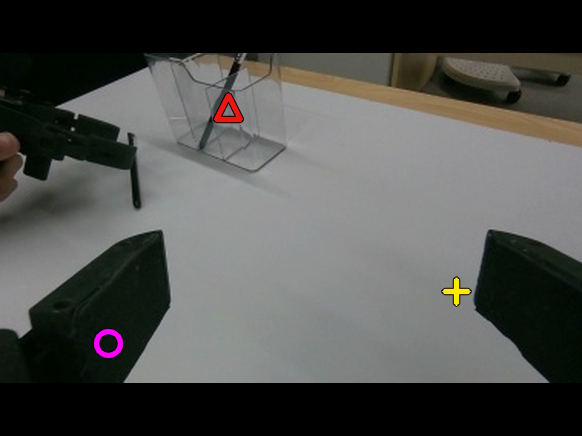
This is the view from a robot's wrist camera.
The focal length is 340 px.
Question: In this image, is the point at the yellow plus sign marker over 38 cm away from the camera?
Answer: no

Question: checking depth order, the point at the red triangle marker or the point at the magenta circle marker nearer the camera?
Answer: point at the magenta circle marker

